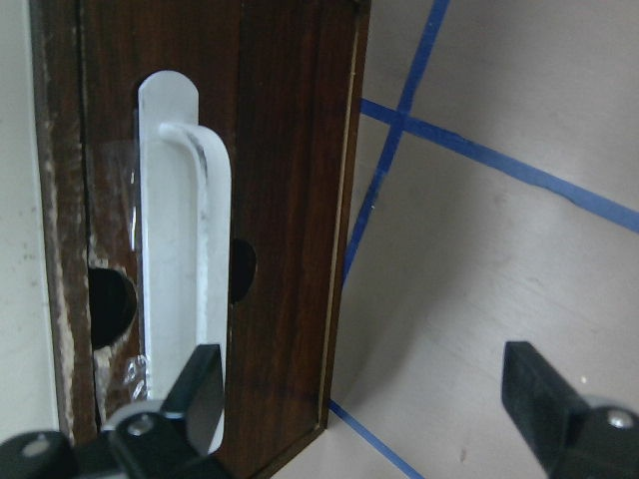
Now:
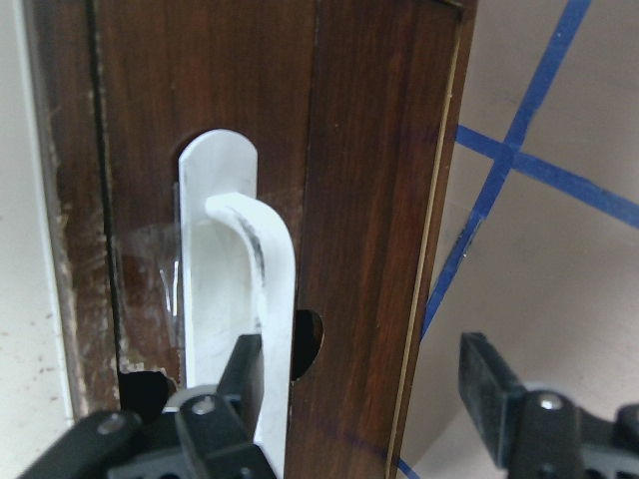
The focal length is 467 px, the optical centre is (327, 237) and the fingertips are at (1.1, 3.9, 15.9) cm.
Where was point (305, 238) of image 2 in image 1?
[238, 175]
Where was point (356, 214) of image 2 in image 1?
[280, 161]
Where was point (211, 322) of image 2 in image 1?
[163, 231]
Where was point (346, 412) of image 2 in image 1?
[279, 343]
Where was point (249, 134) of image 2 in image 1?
[192, 78]
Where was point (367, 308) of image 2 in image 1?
[294, 249]
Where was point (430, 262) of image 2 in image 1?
[346, 214]
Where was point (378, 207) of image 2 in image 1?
[299, 159]
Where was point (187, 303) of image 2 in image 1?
[143, 212]
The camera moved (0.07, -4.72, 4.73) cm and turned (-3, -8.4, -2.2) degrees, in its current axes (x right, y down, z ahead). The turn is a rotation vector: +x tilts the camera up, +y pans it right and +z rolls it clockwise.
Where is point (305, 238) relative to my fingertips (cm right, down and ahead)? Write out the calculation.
Match in image 1: (238, 175)
Lens distortion: small
Without the rotation = (238, 175) rotated by (3, 8.4, 2.2) degrees = (310, 149)
Shift in y = 149 − 238 = -89 px
Pixels from centre = 149 − 237 = -88 px
Depth = (focal length × move down − pixels from centre × move ahead) / shift = (467 × (-4.72) − (-88) × 4.73) / (-89) = (-2204.24 − (-416.24)) / (-89) = -1788 / (-89) = 20.1 cm
Right of the camera = (x − centre x) × depth / focal length = (305 − 327) × 20.1 / 467 = -0.9 cm
Down from the camera = (y − centre y) × depth / focal length = (238 − 237) × 20.1 / 467 = 0.0 cm
From the fingertips = (right, down, depth) − fingertips = (-0.9, 0.0, 20.1) − (1.1, 3.9, 15.9) = (-2.0, -3.9, 4.2) cm
Is that point where the fingertips would close? no
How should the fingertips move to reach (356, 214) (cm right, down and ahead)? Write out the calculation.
Match in image 1: (280, 161)
Lens distortion: small
Without the rotation = (280, 161) rotated by (3, 8.4, 2.2) degrees = (352, 135)
Shift in y = 135 − 214 = -79 px
Pixels from centre = 135 − 237 = -102 px
Depth = (focal length × move down − pixels from centre × move ahead) / shift = (467 × (-4.72) − (-102) × 4.73) / (-79) = (-2204.24 − (-482.46)) / (-79) = -1721.78 / (-79) = 21.8 cm
Right of the camera = (x − centre x) × depth / focal length = (356 − 327) × 21.8 / 467 = 1.4 cm
Down from the camera = (y − centre y) × depth / focal length = (214 − 237) × 21.8 / 467 = -1.1 cm
From the fingertips = (right, down, depth) − fingertips = (1.4, -1.1, 21.8) − (1.1, 3.9, 15.9) = (0.3, -5.0, 5.9) cm
Is that point where the fingertips would close? no
